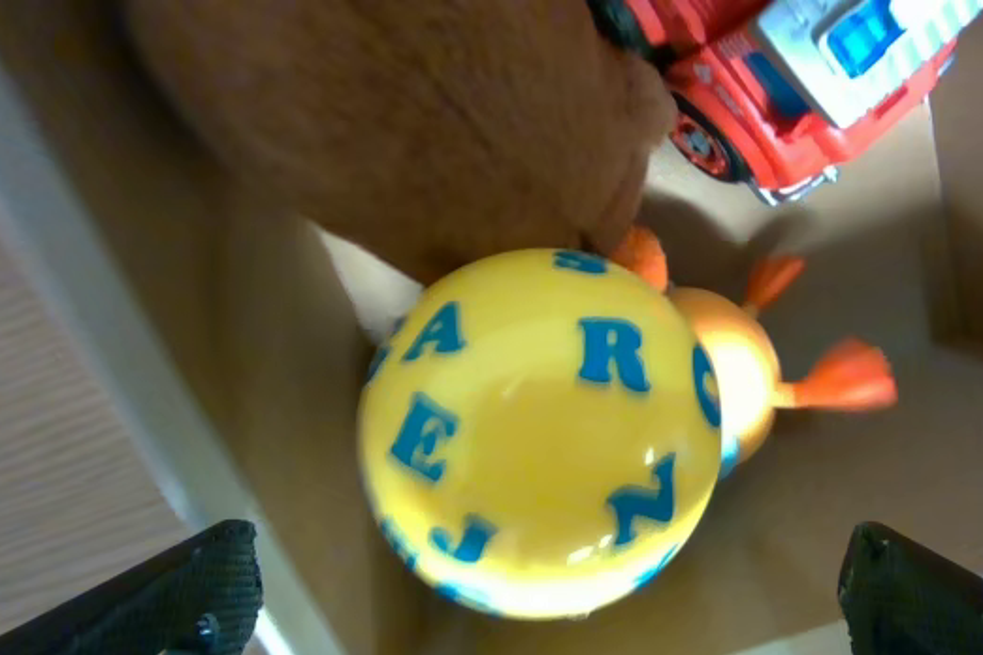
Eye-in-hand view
- As seen in the frame, should the yellow ball be carried up or down to reach the brown plush? Format: JSON
- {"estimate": "up"}
- If someone slid the yellow ball over to the red car, would it travel up or down in the frame? Format: JSON
- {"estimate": "up"}
- If the robot picked up the yellow ball, which horizontal direction would it need to carry it to reach the red car? Format: JSON
- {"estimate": "right"}
